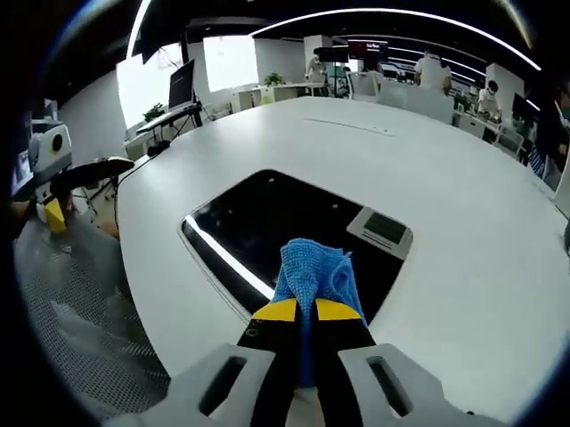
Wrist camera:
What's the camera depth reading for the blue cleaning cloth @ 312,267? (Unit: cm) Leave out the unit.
11
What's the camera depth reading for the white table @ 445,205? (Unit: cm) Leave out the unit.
20
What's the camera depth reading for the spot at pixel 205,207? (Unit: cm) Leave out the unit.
22
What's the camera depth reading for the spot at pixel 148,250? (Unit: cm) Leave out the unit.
18
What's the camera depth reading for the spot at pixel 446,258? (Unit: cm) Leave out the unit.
14
